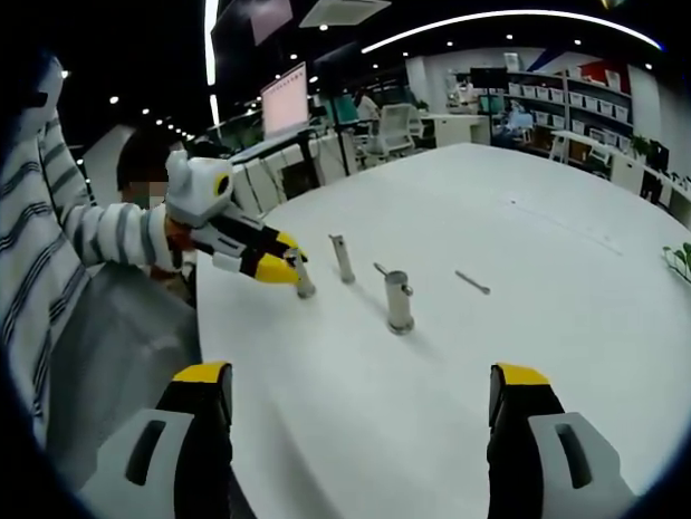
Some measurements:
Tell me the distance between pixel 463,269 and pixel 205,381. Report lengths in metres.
Around 0.286 m.
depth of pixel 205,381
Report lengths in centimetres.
Approximately 7.7 cm.
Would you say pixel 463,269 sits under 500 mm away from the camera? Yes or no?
yes
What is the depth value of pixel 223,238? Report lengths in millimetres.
That's 231 mm.
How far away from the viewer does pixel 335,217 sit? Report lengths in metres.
I'd estimate 0.476 m.
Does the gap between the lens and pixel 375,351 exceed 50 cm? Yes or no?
no
